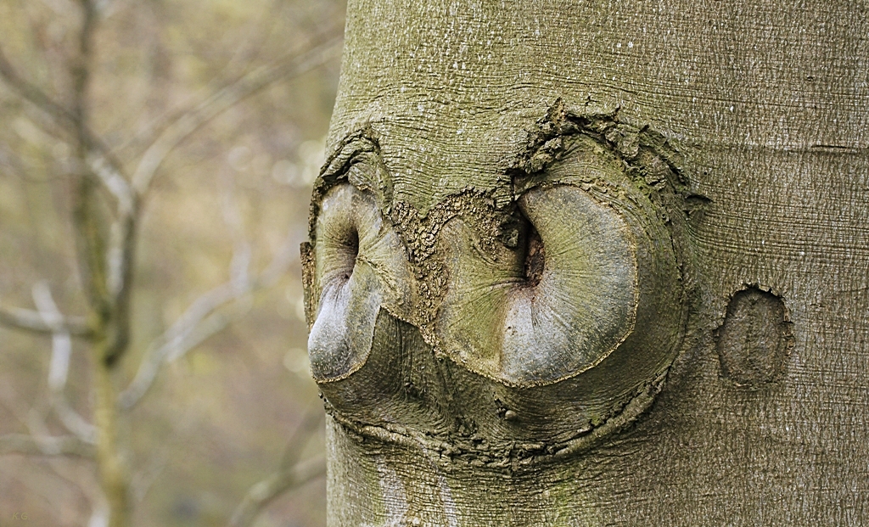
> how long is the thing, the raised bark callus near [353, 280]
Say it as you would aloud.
Twelve centimetres
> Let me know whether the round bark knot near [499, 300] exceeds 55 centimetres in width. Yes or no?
No
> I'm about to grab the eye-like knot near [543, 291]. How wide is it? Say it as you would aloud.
Thirteen centimetres
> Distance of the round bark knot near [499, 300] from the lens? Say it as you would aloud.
Seventy-five centimetres
